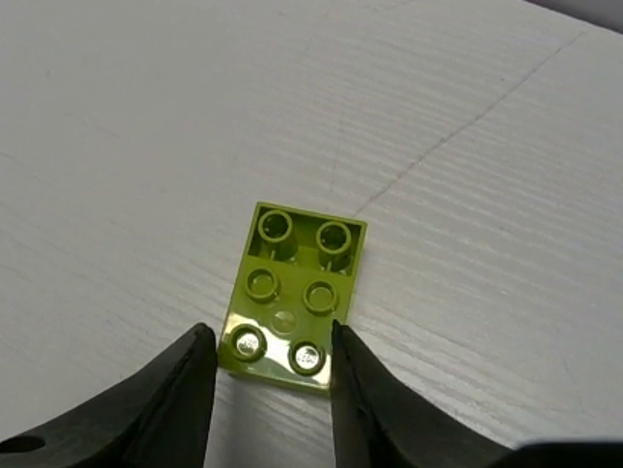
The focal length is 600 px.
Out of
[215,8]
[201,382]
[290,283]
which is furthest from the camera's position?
[215,8]

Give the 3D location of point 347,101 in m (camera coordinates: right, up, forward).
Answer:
(0.011, 0.043, 0.197)

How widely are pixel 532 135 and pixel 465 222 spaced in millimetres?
36

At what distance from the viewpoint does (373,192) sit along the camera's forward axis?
0.185 meters

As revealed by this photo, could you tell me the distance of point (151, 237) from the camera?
18.5 centimetres

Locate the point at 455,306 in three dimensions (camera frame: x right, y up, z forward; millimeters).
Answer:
(41, -21, 172)

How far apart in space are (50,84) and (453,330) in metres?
0.157

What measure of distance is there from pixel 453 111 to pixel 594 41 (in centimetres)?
5.2

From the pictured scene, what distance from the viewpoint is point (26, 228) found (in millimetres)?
188

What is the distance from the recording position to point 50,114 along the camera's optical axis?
20.1 cm

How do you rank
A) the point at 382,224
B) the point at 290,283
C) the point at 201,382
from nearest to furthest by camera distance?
1. the point at 201,382
2. the point at 290,283
3. the point at 382,224

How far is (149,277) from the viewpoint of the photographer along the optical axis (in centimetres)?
18.0

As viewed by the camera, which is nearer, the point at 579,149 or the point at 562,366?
the point at 562,366

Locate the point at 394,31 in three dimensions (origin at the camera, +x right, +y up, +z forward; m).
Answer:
(0.028, 0.068, 0.204)

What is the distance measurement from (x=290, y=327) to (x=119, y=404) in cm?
6.8

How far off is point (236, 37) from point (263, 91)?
0.079ft

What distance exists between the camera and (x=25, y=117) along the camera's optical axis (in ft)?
0.662

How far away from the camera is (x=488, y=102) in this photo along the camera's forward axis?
19.3cm

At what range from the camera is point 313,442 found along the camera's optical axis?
162 millimetres

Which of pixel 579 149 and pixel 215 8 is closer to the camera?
pixel 579 149

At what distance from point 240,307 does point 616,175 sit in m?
0.120

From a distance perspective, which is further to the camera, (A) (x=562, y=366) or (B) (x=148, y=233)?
(B) (x=148, y=233)

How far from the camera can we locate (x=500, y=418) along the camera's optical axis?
16.1cm
